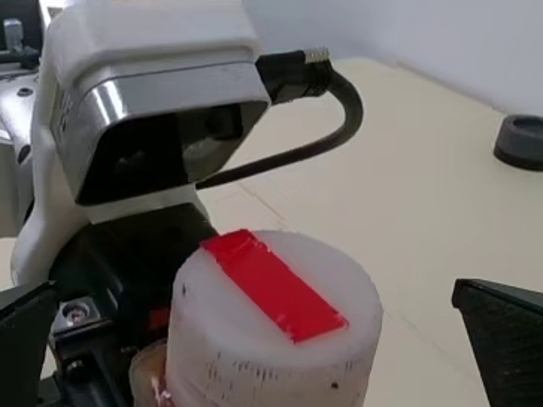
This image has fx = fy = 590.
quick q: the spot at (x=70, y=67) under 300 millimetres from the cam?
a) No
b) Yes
b
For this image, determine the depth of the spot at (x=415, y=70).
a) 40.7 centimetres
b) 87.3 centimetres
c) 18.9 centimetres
b
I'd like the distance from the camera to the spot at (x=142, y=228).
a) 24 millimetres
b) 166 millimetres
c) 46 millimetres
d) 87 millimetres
b
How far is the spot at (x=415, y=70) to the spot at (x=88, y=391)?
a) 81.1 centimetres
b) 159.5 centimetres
a
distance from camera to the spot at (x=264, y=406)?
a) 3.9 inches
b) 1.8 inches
a
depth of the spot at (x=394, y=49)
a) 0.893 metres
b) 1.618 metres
a
